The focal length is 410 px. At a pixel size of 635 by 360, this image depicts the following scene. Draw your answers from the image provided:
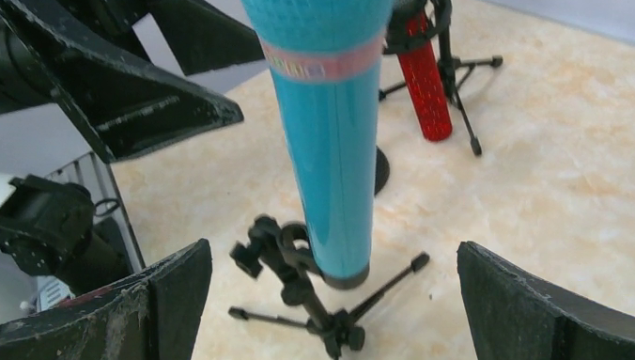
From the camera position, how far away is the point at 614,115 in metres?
0.469

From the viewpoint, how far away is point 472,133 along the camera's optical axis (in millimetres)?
489

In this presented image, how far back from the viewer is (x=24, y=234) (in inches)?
16.18

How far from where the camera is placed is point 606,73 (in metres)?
0.520

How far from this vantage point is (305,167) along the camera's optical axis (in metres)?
0.152

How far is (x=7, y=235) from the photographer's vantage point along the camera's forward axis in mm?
416

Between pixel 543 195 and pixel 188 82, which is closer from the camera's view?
pixel 188 82

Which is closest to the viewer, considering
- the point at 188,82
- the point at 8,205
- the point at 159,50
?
the point at 188,82

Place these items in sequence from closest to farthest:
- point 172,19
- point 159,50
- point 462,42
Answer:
point 172,19, point 462,42, point 159,50

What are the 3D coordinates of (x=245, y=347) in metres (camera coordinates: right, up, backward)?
(-0.072, -0.169, -0.409)

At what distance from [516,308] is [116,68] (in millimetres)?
213

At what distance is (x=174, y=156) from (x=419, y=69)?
0.419 meters

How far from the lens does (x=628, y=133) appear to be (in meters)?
0.445

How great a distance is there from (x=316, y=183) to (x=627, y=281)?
345mm

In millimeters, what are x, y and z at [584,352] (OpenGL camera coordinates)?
(48, -31, -68)

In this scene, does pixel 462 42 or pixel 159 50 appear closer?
pixel 462 42

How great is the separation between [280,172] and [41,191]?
0.271 meters

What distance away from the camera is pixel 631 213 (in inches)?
14.93

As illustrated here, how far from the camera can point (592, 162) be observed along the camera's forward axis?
1.424 feet

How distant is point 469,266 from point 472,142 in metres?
0.388

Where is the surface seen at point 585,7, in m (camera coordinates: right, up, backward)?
(0.416, 0.268, -0.605)

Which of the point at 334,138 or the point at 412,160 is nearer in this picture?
the point at 334,138

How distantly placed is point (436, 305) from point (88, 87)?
12.90 inches
